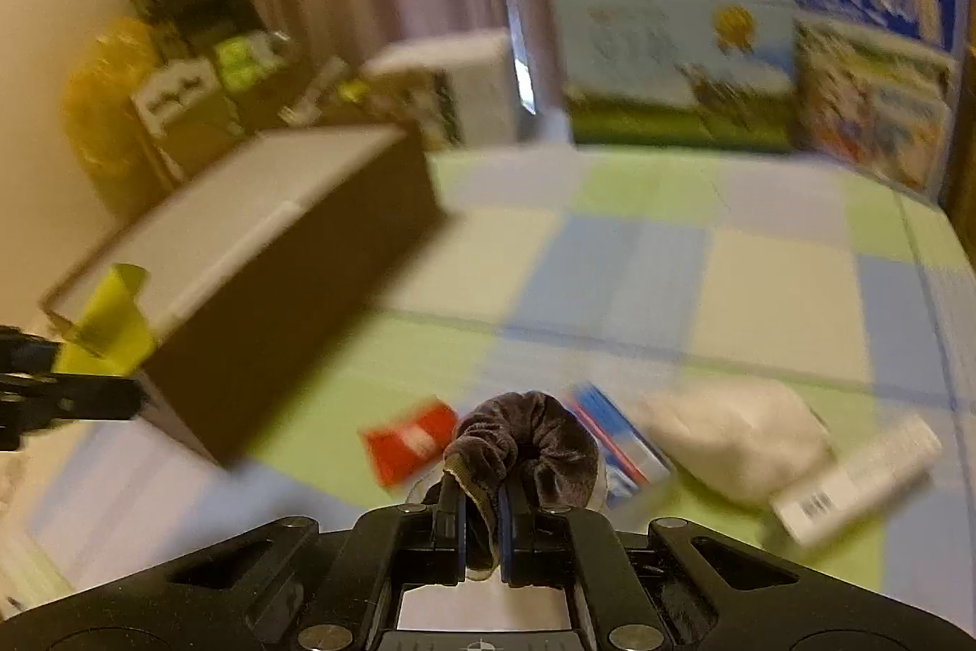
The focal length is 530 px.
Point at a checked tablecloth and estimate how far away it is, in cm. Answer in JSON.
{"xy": [750, 286], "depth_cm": 40.2}
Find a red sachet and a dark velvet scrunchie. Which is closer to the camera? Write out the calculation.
Red sachet: pixel (411, 444), depth ~ 32.8 cm
Dark velvet scrunchie: pixel (529, 441), depth ~ 13.8 cm
Compare the depths: 13.8 < 32.8
Closer to the camera: dark velvet scrunchie
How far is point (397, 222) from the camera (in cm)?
48.8
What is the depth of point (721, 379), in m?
0.344
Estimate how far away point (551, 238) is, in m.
0.495
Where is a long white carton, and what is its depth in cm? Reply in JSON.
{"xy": [857, 478], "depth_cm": 22.8}
